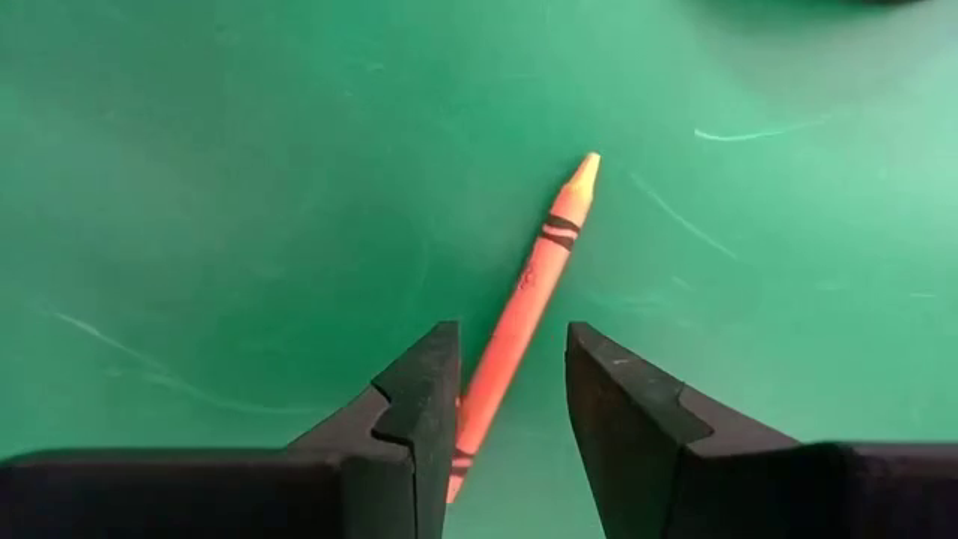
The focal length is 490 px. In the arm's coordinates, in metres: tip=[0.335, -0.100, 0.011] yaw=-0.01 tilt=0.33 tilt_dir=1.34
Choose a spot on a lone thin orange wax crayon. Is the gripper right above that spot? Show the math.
Lone thin orange wax crayon: at (524, 306)
Spot straight below the gripper: (516, 339)
Gap right in the image ≈ 0.002 m
Gap up in the image ≈ 0.008 m
Image right, in the arm's axes = (cos(yaw), sin(yaw)) = (cos(-0.01), sin(-0.01)) = (1.000, -0.010)
Image up, in the arm's axes = (-sin(yaw), cos(yaw)) = (0.010, 1.000)
Move = gap right × image right + gap up × image up = 0.002 × (1.000, -0.010) + 0.008 × (0.010, 1.000) = (0.002, 0.008) m
Goal = tip + move = (0.335, -0.100) + (0.002, 0.008) = (0.337, -0.092) m
Distance to move = √(0.002² + 0.008²) = 0.008 m
Lined up (within 0.02 m)? 0.008 < 0.02, so yes
